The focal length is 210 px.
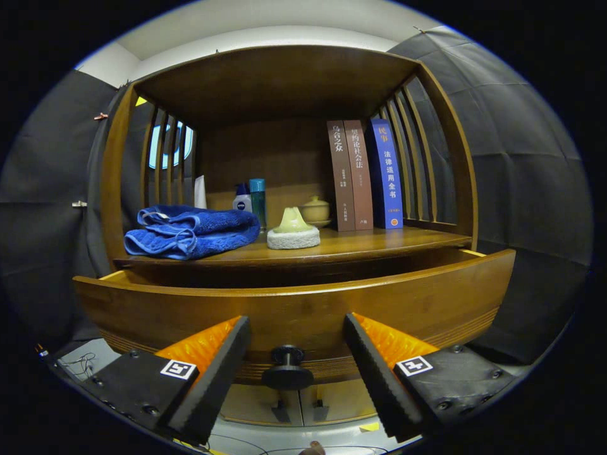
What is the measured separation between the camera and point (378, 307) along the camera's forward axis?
142mm

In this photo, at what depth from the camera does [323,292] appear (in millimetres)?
140

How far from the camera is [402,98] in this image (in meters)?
0.358

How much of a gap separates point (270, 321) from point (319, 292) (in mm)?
46

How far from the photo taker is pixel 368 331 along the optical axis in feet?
0.366

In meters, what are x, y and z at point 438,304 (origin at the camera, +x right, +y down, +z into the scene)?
(0.122, 0.077, 0.145)

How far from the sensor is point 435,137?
0.751m

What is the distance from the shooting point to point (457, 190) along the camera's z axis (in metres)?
0.250

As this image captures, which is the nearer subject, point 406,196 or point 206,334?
point 206,334

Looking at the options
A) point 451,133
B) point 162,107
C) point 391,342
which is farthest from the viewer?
point 162,107

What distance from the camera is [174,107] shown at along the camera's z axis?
0.333 metres

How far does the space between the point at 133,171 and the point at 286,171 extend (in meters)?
0.806

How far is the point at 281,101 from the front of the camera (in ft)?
1.390

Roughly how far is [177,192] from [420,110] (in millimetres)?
1165

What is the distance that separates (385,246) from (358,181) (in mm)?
202

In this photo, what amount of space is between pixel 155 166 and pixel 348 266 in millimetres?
421

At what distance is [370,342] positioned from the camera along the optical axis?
0.320 feet

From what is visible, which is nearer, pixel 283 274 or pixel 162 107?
pixel 283 274

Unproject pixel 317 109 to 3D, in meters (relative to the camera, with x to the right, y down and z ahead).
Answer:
(0.042, -0.377, 0.488)

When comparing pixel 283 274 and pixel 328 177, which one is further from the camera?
pixel 328 177

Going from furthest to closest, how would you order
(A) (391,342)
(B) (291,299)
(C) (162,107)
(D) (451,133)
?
(C) (162,107)
(D) (451,133)
(B) (291,299)
(A) (391,342)

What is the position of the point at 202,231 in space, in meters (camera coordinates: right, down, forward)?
(-0.132, 0.005, 0.249)

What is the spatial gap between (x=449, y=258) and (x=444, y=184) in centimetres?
71.1
